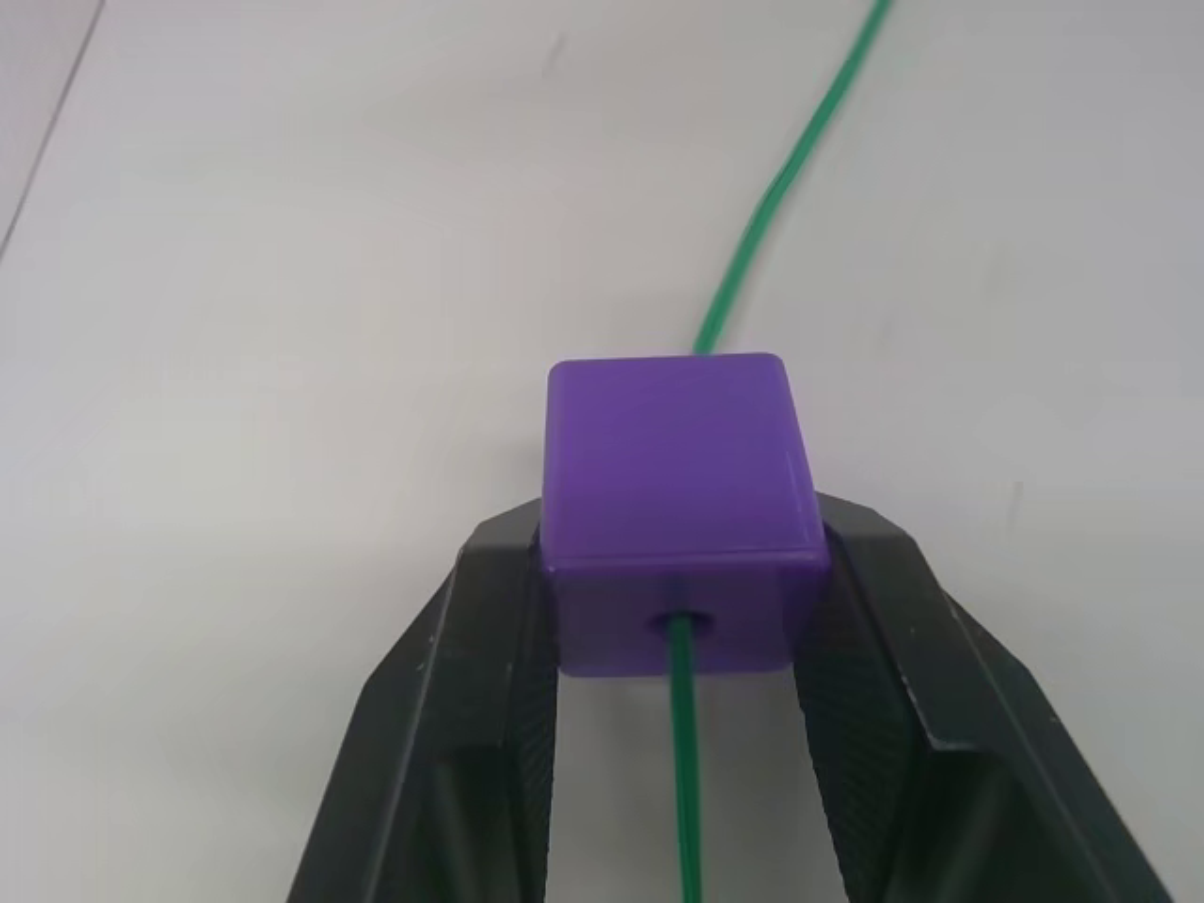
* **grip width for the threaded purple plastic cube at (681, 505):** 2.8 centimeters
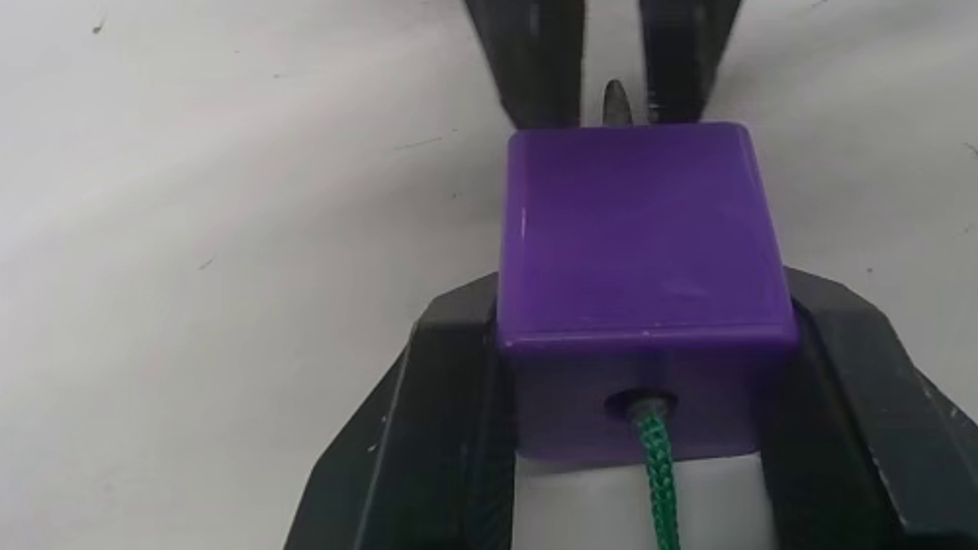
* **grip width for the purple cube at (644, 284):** 2.8 centimeters
